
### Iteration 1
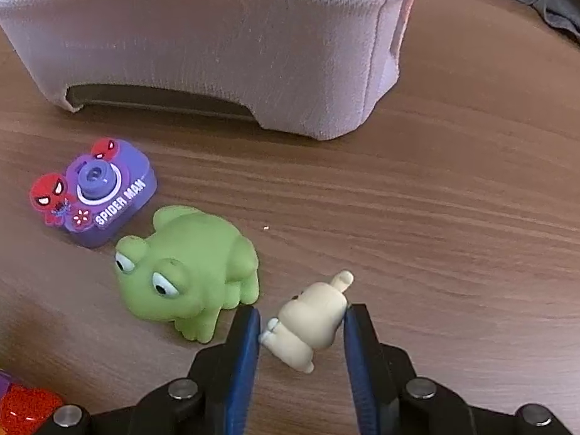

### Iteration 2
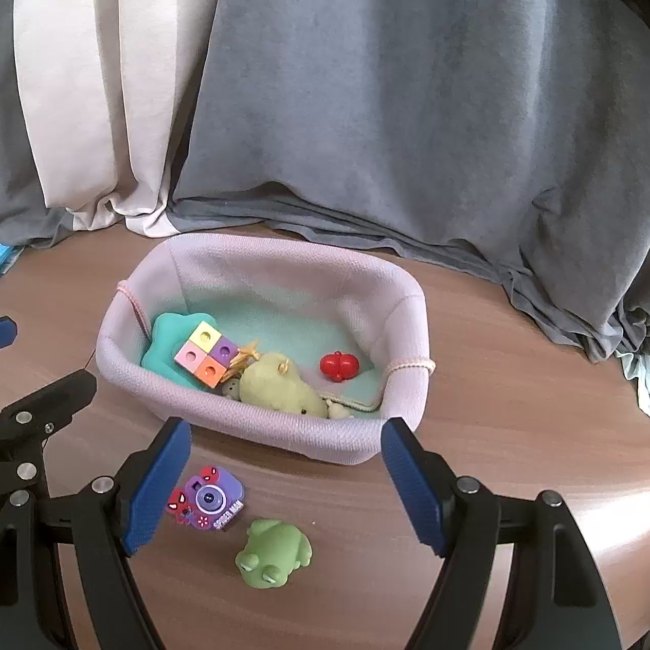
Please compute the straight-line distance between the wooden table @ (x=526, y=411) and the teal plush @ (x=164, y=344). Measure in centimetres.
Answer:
Best guess: 37.2 cm.
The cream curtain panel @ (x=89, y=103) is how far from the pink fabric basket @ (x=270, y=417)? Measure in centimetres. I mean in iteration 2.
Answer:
The distance is about 42.5 cm.
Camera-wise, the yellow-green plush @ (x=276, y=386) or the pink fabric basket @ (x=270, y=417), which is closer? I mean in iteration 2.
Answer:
The pink fabric basket sits closer.
